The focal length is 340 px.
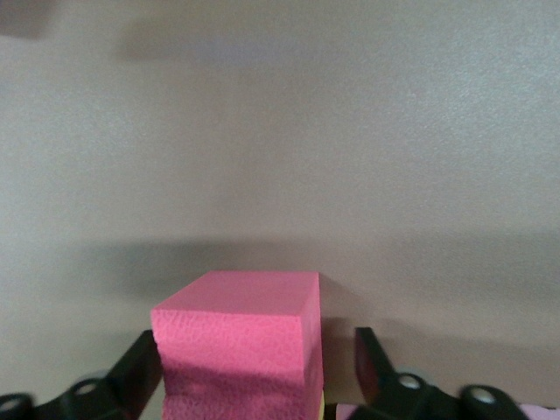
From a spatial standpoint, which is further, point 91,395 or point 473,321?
point 473,321

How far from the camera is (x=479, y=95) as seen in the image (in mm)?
149

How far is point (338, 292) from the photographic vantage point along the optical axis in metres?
0.171

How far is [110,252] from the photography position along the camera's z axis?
0.649 ft

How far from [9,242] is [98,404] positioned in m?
0.174

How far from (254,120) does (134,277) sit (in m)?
0.114

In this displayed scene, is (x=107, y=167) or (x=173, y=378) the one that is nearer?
(x=173, y=378)

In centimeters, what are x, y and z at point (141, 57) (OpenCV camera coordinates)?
(-7.7, -8.4, 18.2)

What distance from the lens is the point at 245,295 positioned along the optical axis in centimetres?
13.9

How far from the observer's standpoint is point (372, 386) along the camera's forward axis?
121 mm

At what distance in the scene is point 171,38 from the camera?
0.584 ft

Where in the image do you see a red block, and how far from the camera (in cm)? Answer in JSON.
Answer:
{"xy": [238, 338], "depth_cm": 11.8}

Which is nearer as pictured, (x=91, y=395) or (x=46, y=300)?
(x=91, y=395)

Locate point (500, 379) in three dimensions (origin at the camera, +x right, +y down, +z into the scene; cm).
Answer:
(10.3, 7.9, 15.8)

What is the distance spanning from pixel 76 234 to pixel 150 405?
0.369 feet

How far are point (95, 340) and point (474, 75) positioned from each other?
0.824ft

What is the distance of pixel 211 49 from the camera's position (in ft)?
0.570

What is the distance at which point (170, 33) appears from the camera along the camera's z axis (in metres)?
0.178
